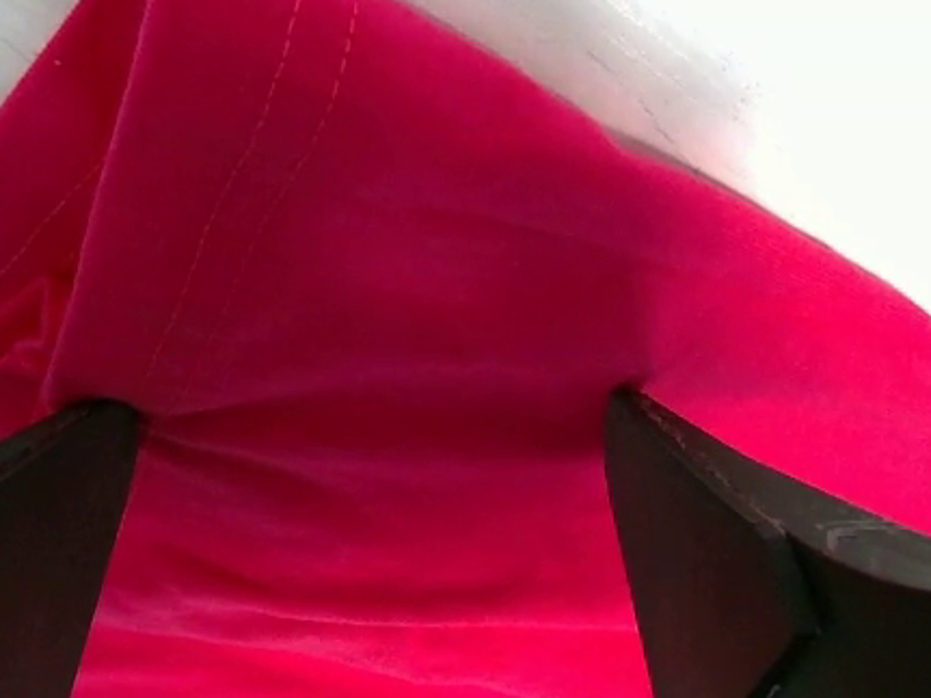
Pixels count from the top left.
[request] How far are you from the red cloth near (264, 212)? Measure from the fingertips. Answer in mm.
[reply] 47 millimetres
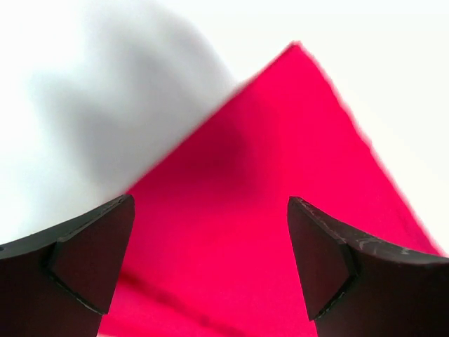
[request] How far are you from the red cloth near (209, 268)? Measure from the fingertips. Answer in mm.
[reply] 121 millimetres
